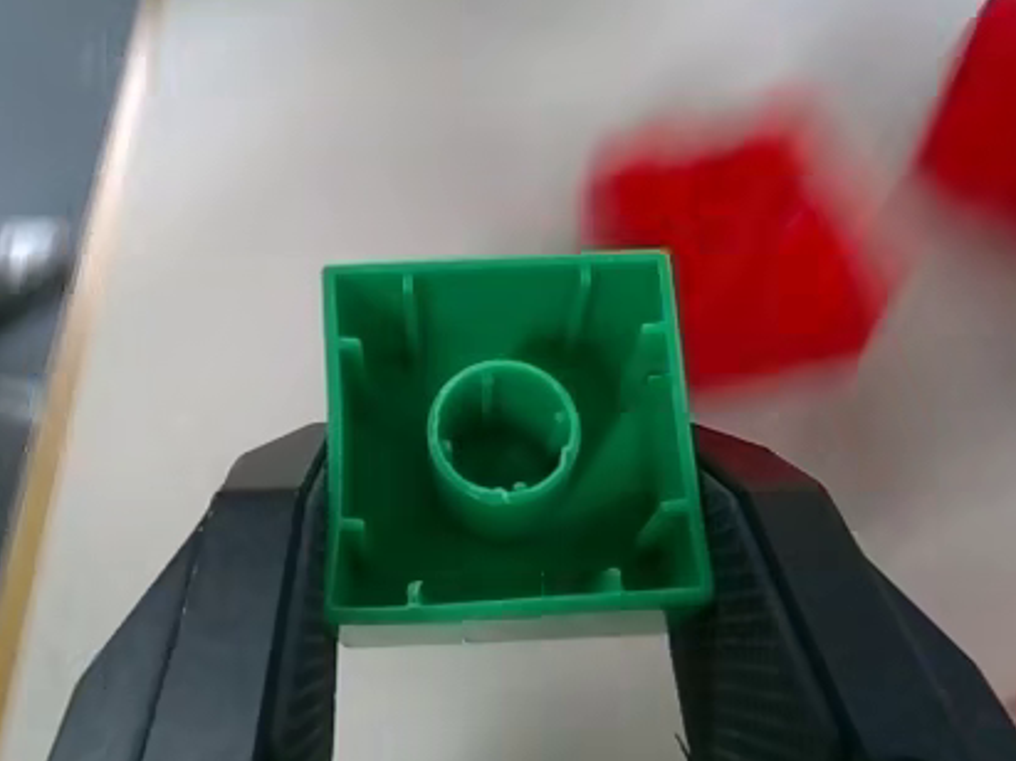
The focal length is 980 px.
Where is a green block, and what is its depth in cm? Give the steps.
Position in the image: (498, 460)
Edge pixels: (502, 260), (520, 625)
Apparent size = √((520 − 502)² + (625 − 260)²) = 365 px
True size ≈ 3.1 cm
Depth = focal length × true size ÷ apparent size = 980 × 3.1 ÷ 365 = 8.3 cm
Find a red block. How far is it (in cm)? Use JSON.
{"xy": [777, 287], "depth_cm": 12.4}
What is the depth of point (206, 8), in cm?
19.6
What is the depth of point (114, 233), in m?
0.158
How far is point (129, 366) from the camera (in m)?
0.151
